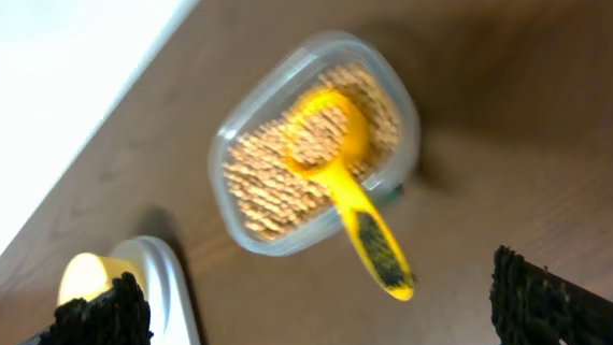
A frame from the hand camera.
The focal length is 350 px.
How much further from the camera does the spot at pixel (19, 304) appear to be than the spot at pixel (153, 267)?
(1) 704 mm (2) 462 mm (3) 1074 mm (4) 303 mm

4

Give the 3D distance separating the spot at pixel (315, 253) and the spot at pixel (399, 15).
(1) 219 mm (2) 121 mm

1

What's the distance to the spot at pixel (610, 100) from the camera position?
(1) 205 mm (2) 367 mm

1

